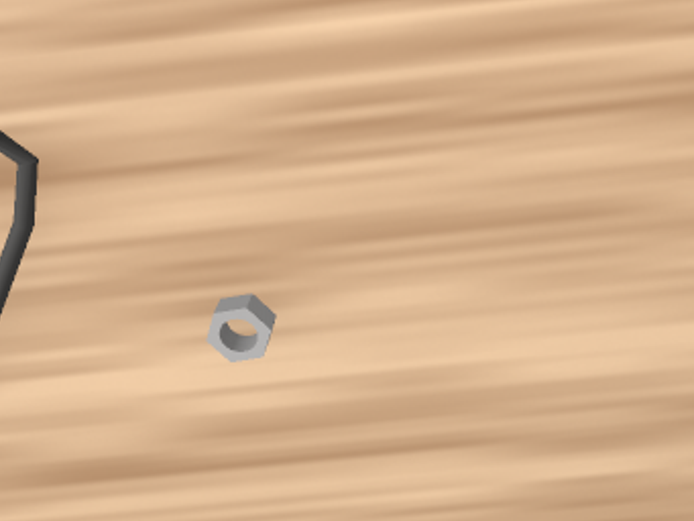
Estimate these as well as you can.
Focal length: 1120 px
Input: What's the camera's distance to the spot at column 167, row 422 in centimetres?
Output: Roughly 20.5 centimeters.
Input: Q: distance between the spot at column 631, row 507 and the nut seen at column 239, row 342 in centimetres?
Output: Roughly 7.7 centimeters.
Input: What is the distance between the camera and the spot at column 660, row 450 in centimetres?
Output: Roughly 19.5 centimeters.
